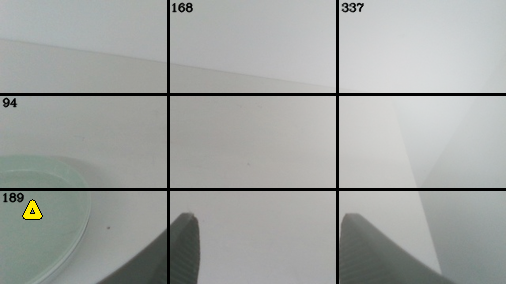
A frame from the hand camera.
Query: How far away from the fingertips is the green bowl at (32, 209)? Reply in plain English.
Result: Distance from the fingertips to the green bowl at (32, 209): 14.2 inches.
